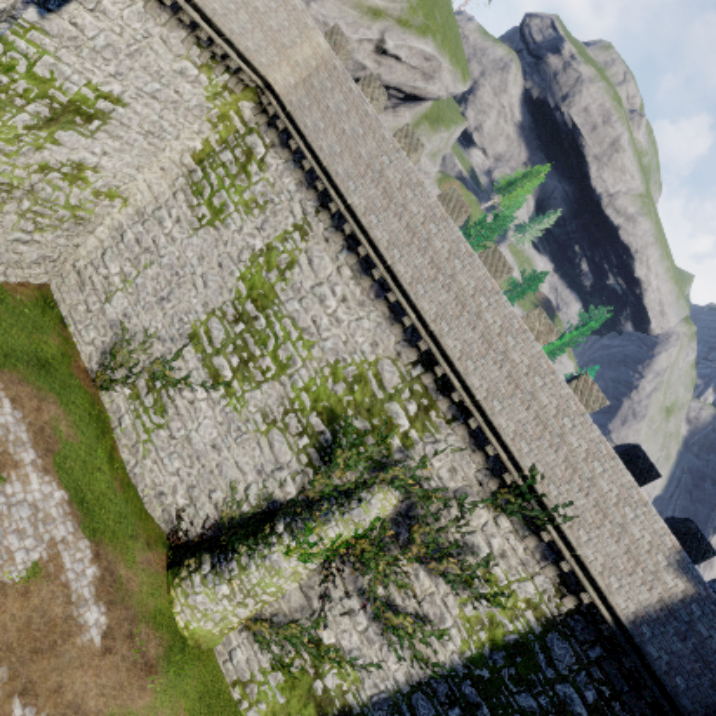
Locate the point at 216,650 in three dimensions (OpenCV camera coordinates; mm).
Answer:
(-5504, 11086, 22038)

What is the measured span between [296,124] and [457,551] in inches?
636

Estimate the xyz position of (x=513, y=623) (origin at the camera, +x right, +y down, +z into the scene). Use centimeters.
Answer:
(488, 837, 1926)

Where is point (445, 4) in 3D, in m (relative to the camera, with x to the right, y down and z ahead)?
(10.39, -42.15, 63.53)

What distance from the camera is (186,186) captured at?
71.6 ft

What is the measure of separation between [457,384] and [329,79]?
12.0m

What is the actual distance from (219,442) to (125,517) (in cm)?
434

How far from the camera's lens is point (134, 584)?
65.0 ft

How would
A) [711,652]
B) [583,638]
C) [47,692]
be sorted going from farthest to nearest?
[583,638] → [711,652] → [47,692]

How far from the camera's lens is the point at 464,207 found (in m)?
22.8

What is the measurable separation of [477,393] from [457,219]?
8.00 meters

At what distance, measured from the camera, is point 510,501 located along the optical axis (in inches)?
753

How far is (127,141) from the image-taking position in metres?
19.4

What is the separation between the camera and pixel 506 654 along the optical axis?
19.3 metres

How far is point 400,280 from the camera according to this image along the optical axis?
756 inches

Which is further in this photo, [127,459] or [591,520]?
[127,459]

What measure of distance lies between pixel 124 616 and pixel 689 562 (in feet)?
57.5

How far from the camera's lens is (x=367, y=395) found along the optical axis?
66.3 ft

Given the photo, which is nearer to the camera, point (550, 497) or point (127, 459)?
point (550, 497)

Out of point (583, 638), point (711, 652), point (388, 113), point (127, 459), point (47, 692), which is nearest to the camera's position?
point (47, 692)

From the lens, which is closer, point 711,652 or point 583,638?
point 711,652

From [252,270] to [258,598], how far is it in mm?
12051

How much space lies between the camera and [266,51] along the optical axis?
60.8 feet
